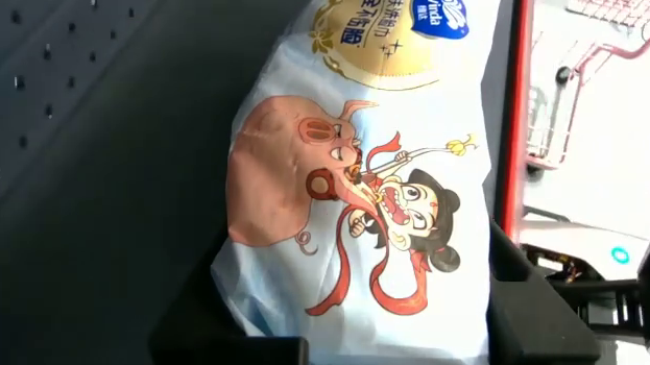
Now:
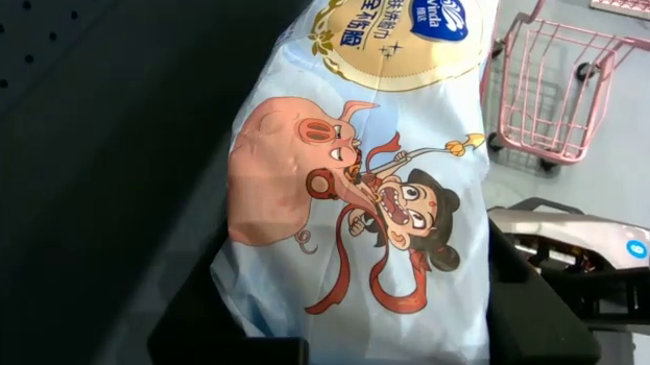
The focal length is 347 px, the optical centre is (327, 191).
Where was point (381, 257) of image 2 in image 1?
moved
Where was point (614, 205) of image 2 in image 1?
[594, 208]
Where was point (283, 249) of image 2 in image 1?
moved
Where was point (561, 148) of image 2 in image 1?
[545, 154]
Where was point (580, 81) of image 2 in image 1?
[560, 85]
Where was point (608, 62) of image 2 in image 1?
[587, 66]
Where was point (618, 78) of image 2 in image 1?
[595, 82]
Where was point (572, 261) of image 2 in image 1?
[559, 267]
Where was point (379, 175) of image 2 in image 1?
moved
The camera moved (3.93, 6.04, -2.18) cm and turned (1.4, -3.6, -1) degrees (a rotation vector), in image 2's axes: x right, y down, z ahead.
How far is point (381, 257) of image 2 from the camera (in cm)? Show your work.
In image 1: it moved, so can't triangulate
Estimated depth ≈ 7.9 cm
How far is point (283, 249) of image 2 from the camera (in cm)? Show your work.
In image 1: it moved, so can't triangulate
Estimated depth ≈ 8.3 cm
